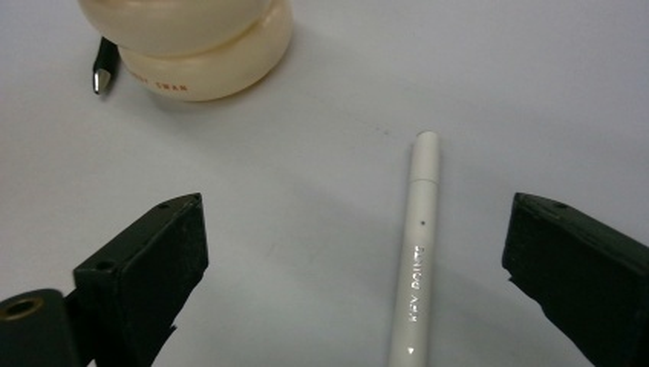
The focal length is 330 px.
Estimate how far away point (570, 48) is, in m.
0.184
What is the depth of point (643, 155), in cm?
14.9
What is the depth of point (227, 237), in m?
0.154
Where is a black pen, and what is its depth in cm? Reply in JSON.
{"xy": [106, 61], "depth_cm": 21.1}
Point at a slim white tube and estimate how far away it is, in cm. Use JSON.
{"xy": [409, 349], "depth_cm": 11.8}
